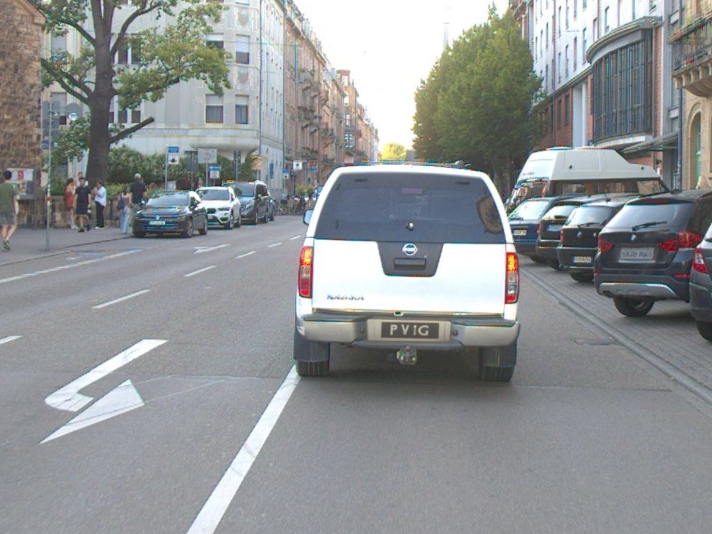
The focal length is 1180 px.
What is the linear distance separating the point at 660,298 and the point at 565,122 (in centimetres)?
5706

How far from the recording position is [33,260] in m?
26.9

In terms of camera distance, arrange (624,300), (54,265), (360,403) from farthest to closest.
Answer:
(54,265) → (624,300) → (360,403)

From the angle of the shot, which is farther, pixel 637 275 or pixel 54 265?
pixel 54 265

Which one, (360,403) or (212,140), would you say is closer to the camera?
(360,403)

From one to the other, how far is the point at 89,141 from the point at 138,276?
42.2 meters

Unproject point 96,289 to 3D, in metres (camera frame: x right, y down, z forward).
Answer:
(-3.95, 0.32, 18.32)

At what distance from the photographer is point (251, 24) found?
75249 millimetres

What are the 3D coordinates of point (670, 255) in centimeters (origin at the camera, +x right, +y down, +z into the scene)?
(374, -13, 1386)

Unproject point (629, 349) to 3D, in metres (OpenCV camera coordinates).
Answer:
(2.89, 0.84, 12.36)

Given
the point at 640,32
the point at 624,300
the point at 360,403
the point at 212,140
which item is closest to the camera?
the point at 360,403

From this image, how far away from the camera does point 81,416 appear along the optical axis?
323 inches

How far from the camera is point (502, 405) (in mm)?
8934

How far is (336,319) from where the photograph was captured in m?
8.82

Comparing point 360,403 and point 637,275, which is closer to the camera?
point 360,403

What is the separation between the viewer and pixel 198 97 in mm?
74579

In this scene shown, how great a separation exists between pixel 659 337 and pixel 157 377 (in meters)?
5.83

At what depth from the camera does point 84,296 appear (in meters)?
17.0

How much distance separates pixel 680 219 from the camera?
12.2 m

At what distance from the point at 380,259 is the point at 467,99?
196 ft

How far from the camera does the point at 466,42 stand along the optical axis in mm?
76325

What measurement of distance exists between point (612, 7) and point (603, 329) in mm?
41690

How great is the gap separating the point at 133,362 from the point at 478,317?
11.4ft
